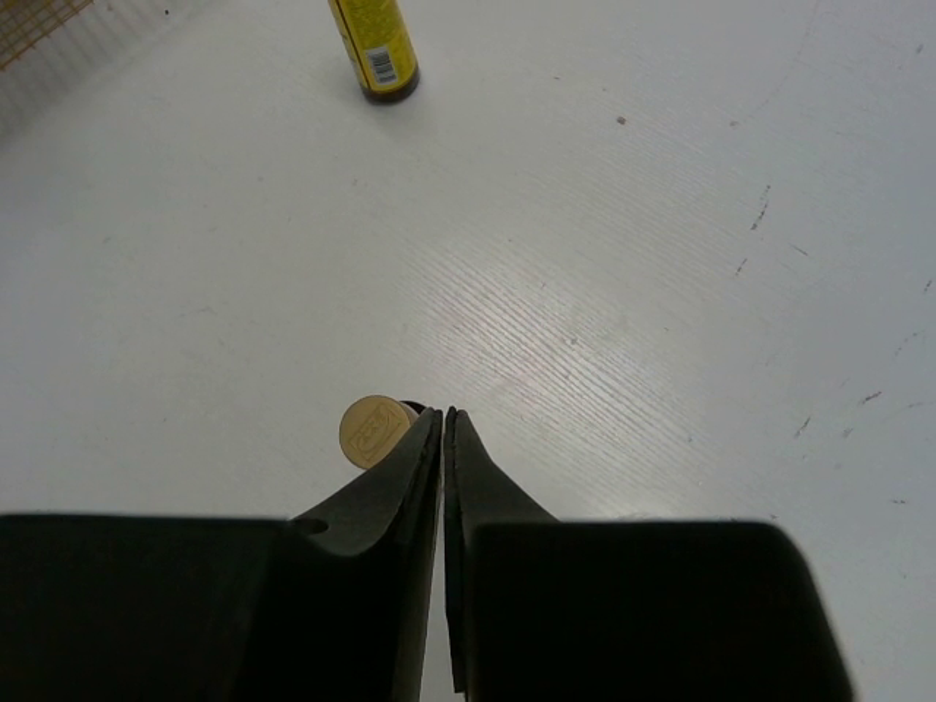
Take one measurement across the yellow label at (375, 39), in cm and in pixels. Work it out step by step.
Real size ≈ 3.9 cm
Endpoints: (347, 50), (405, 29)
Size in pixels = √((405 − 347)² + (50 − 29)²) = 62 px
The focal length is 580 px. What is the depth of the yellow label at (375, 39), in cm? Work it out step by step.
Depth = focal length × real size ÷ size in pixels = 580 × 3.9 ÷ 62 = 36.5 cm
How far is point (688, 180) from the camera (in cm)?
37.6
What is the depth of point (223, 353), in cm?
38.7
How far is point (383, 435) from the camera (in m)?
0.210
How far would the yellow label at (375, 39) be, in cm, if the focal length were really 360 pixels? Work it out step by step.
Depth = focal length × real size ÷ size in pixels = 360 × 3.9 ÷ 62 = 22.6 cm
